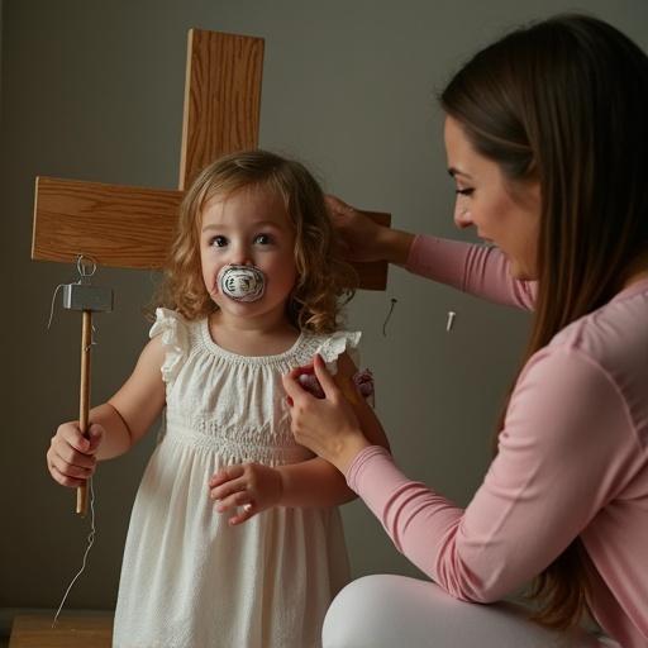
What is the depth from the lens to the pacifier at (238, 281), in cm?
118.6
